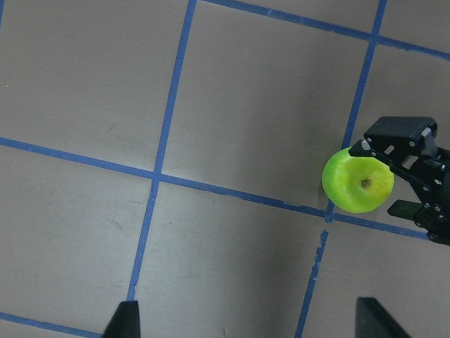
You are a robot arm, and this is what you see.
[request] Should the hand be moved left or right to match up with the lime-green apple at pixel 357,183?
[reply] Right!
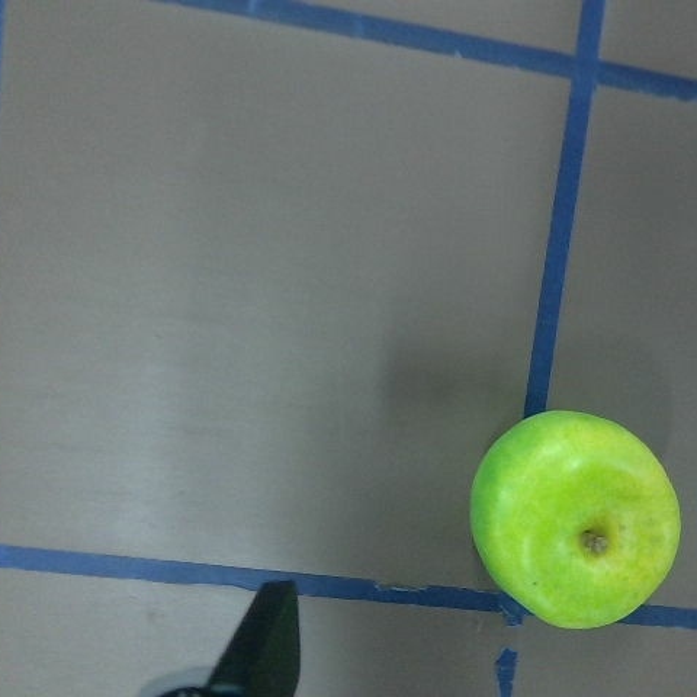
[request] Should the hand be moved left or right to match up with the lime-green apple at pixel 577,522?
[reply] Right!
